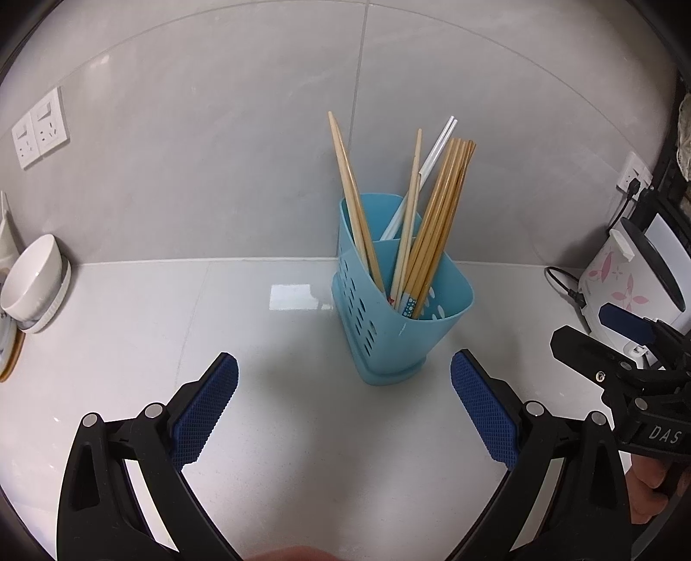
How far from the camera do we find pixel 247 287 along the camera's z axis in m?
0.339

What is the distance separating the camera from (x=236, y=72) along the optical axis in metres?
0.178

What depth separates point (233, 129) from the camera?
0.226 m

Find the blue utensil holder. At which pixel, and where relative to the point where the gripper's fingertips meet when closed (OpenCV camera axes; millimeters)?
(398, 319), offset (38, -12, 46)

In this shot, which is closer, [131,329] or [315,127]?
[315,127]

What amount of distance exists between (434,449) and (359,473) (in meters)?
0.081

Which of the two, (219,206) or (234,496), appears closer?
(234,496)

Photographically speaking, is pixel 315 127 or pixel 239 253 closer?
pixel 315 127

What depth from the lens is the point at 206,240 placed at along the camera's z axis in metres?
0.336

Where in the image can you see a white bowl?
[32, 280]

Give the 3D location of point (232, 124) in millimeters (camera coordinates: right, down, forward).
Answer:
(-114, -166, 221)

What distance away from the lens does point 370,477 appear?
8.06 inches

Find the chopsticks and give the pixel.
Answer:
(435,224)

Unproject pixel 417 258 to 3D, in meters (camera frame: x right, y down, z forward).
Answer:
(0.067, -0.024, 0.233)

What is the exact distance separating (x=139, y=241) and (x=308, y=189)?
27.3 centimetres

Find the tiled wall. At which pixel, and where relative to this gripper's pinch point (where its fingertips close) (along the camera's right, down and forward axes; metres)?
(215,151), offset (-0.139, -0.181, 0.111)

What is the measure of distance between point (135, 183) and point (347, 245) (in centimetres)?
28.4

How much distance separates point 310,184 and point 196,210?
0.152m

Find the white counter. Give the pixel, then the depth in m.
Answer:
(302, 431), 0.231 m

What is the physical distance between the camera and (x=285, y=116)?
224 mm

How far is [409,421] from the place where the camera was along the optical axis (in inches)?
9.67

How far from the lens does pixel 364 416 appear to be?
0.811ft
